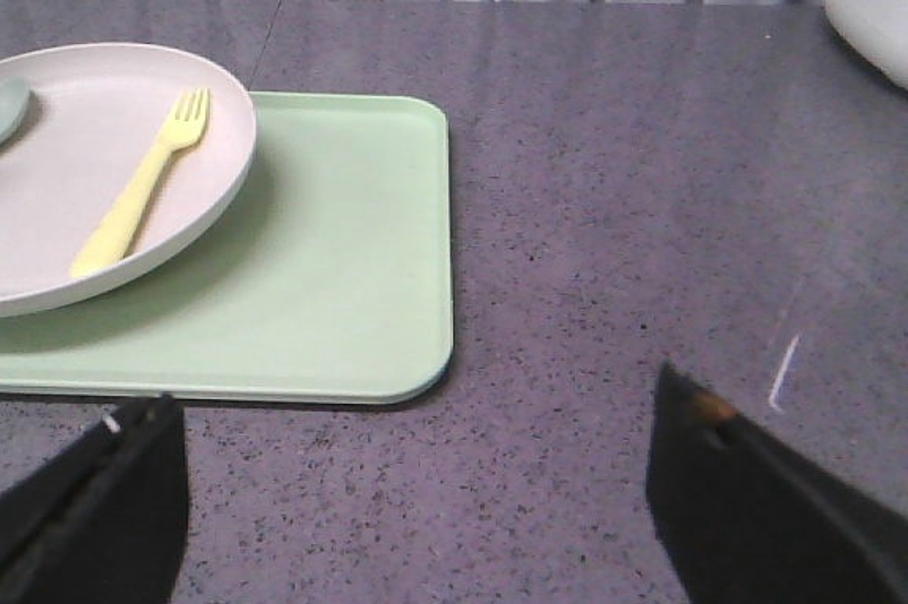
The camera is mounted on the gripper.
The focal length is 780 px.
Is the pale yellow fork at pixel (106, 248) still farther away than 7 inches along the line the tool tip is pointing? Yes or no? yes
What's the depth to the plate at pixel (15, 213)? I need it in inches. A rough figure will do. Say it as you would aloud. seventeen inches
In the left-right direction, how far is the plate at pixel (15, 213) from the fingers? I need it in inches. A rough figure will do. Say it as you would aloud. left by nine inches
